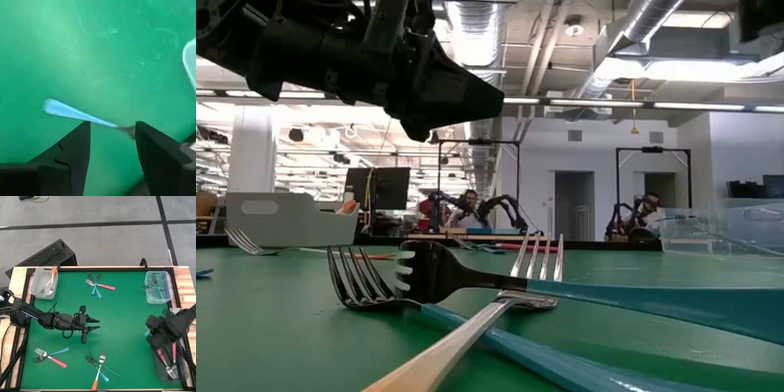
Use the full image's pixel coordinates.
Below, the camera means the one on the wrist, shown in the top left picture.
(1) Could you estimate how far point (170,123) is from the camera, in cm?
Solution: 27.1 cm
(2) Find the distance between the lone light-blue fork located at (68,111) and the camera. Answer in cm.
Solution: 22.2 cm
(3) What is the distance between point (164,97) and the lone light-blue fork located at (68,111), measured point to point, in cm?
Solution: 14.3 cm
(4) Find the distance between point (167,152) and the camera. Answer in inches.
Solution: 2.7 in
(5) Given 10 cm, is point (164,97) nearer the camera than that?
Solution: no
